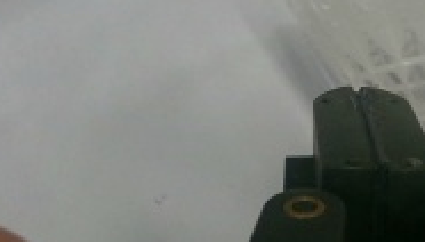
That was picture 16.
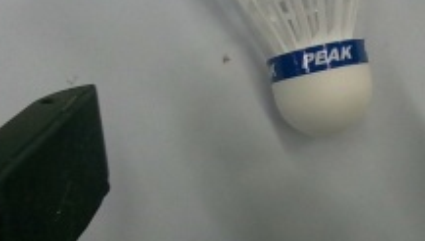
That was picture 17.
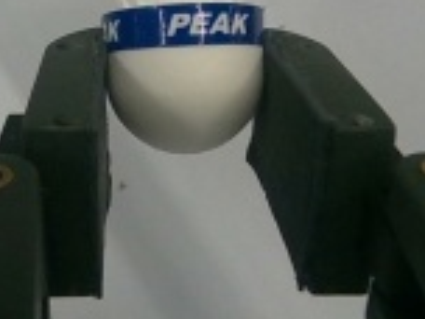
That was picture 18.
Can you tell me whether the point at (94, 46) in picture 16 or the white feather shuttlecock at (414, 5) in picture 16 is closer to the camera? white feather shuttlecock at (414, 5) in picture 16
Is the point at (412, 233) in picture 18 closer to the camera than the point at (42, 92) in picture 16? Yep.
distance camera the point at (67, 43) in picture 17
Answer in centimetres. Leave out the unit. 14
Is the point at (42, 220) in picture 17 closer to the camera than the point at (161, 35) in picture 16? Yep.
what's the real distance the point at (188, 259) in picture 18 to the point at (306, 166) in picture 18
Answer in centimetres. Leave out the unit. 10
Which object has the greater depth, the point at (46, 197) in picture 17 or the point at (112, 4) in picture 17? point at (112, 4) in picture 17
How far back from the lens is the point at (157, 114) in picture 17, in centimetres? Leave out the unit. 13
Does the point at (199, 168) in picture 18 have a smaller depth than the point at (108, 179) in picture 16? Nope.
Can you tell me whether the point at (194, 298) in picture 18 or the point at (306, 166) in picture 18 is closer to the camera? point at (306, 166) in picture 18
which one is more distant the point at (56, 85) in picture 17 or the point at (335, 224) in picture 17 point at (56, 85) in picture 17
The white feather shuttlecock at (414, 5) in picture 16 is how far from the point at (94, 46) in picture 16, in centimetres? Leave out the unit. 10
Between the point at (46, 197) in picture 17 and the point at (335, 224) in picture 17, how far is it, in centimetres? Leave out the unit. 8
